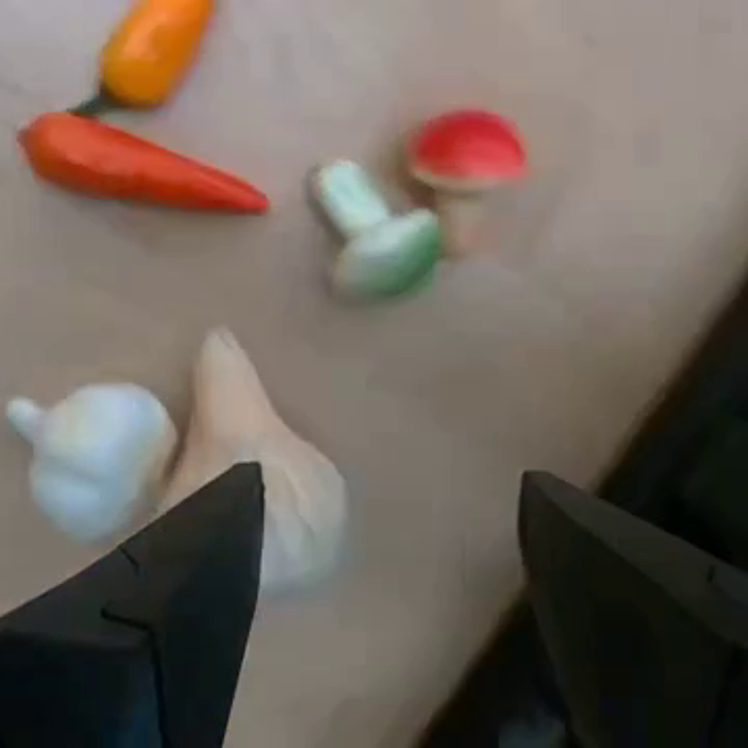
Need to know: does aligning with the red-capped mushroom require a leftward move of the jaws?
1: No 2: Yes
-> 1
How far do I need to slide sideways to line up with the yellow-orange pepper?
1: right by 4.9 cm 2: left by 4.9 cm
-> 2
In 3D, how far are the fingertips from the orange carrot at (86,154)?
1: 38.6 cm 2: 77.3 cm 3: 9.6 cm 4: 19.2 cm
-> 3
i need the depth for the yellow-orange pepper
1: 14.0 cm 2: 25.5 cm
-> 1
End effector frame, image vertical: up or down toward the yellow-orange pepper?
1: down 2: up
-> 2
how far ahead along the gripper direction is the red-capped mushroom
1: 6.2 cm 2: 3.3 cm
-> 1
